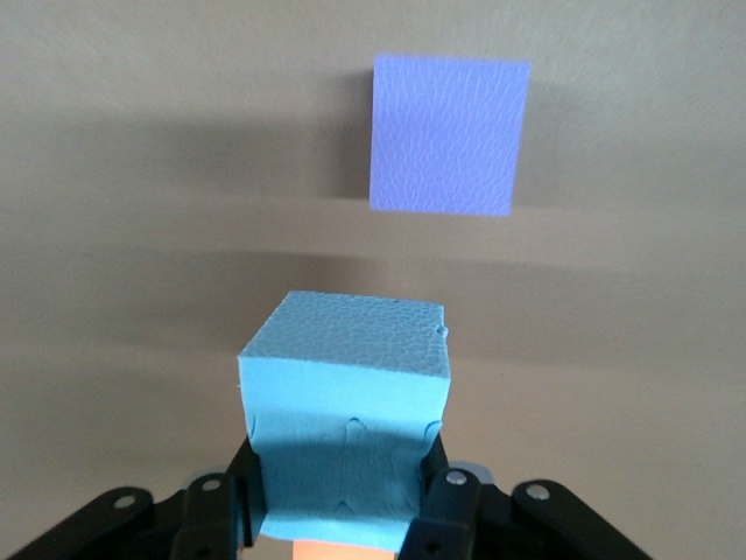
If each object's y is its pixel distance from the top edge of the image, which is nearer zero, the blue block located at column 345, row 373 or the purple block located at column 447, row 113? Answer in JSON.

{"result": "the purple block"}

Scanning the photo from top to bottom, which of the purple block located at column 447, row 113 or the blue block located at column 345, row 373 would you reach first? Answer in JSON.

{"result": "the purple block"}

